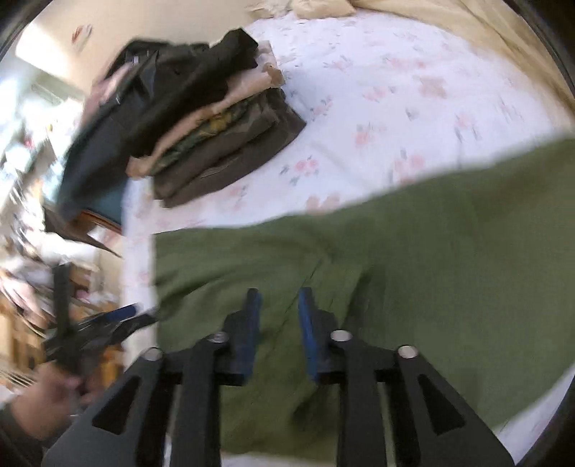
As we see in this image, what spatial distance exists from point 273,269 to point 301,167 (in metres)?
0.138

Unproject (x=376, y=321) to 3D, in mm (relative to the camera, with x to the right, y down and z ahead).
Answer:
(70, 59, 140)

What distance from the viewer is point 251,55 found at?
0.727 feet

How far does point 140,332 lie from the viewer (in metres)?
0.309

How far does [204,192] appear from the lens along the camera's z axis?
0.333 m

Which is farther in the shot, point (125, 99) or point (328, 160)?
point (125, 99)

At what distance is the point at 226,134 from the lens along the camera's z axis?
0.951 ft

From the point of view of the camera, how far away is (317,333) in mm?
80

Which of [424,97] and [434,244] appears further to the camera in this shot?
[424,97]

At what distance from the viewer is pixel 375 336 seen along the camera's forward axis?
136mm

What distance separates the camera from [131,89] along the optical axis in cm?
52.1

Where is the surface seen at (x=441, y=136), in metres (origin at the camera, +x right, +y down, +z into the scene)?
(0.175, -0.110, 0.171)

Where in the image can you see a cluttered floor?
(36, 252)

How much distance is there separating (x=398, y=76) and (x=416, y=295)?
29.6 centimetres

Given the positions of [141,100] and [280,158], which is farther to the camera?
[141,100]

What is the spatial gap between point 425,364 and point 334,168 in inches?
8.63

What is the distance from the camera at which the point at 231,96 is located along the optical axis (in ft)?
0.799

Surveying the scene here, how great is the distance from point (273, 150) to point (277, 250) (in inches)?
6.18
